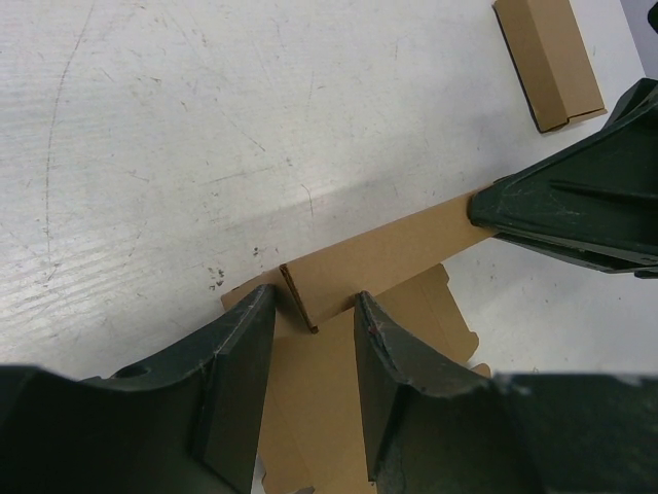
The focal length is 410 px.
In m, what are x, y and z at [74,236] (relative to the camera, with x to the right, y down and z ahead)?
(-0.112, -0.007, 0.177)

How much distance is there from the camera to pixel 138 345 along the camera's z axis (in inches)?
7.22

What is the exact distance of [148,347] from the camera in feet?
0.608

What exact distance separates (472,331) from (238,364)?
0.236 meters

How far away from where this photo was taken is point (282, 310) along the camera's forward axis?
0.510ft

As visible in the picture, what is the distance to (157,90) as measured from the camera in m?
0.205

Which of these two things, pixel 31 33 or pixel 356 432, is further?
pixel 356 432

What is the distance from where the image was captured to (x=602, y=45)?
1.563ft

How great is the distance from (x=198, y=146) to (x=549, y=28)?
1.119 ft

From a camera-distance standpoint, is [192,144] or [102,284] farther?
[192,144]

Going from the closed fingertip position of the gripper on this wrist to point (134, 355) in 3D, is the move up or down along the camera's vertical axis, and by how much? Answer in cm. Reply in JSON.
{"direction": "down", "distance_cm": 3.0}

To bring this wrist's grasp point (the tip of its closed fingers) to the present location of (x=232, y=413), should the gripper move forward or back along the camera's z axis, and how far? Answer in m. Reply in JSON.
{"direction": "back", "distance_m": 0.062}

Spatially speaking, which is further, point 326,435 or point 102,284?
point 326,435

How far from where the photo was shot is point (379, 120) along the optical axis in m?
0.279

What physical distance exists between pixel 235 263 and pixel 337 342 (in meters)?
0.073

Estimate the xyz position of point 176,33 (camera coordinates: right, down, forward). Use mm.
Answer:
(-81, -117, 214)

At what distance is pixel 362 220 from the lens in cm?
25.8

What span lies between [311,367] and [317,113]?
153 millimetres

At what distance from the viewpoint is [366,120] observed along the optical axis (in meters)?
0.273

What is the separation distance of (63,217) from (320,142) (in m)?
0.145

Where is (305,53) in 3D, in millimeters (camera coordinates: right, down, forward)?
(-13, -126, 256)

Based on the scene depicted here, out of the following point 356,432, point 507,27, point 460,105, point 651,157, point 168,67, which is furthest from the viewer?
point 507,27

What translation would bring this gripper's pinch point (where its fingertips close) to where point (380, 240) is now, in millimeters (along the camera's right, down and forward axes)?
(27, -22, 12)

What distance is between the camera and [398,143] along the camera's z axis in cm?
28.4

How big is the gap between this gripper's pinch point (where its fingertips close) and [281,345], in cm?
7.4

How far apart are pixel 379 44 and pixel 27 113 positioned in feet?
0.732

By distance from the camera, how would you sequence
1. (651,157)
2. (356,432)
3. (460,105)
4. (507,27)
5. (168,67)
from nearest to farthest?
1. (651,157)
2. (168,67)
3. (356,432)
4. (460,105)
5. (507,27)
